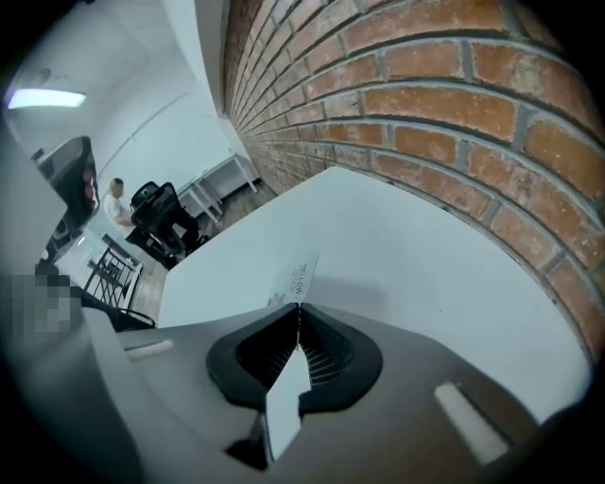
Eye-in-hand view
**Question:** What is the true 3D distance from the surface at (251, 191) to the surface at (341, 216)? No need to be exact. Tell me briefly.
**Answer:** The distance is about 2538mm.

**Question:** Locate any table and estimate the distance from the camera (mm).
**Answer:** (416, 254), 156mm

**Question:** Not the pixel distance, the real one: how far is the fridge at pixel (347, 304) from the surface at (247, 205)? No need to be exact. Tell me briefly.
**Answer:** I don't see a fridge.

